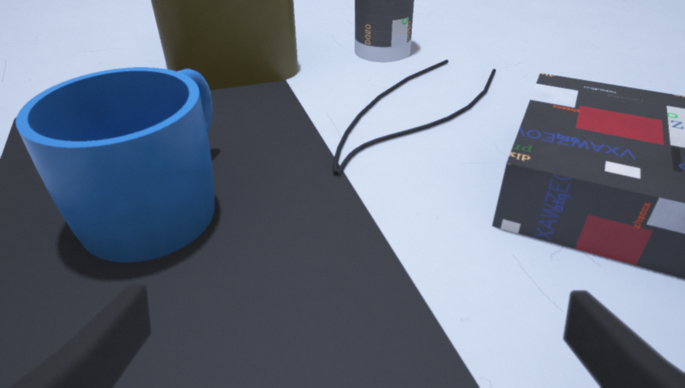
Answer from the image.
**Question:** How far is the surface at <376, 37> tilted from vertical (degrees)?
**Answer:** 0

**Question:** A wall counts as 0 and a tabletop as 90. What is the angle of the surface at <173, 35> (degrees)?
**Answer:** 0

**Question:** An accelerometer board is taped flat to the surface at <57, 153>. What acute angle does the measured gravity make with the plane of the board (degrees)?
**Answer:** 0

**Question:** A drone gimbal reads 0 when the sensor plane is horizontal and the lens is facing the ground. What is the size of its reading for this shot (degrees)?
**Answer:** 52

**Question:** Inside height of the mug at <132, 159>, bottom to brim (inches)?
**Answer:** 2.9

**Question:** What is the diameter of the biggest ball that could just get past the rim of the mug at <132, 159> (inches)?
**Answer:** 3.0

